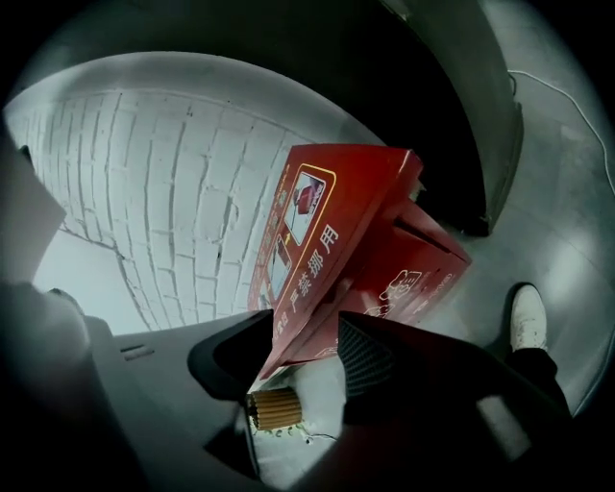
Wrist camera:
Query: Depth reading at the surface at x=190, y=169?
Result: 21.2 cm
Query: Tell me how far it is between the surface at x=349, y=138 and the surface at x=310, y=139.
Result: 8.5 cm
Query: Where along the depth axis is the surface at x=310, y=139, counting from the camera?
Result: 24.5 cm
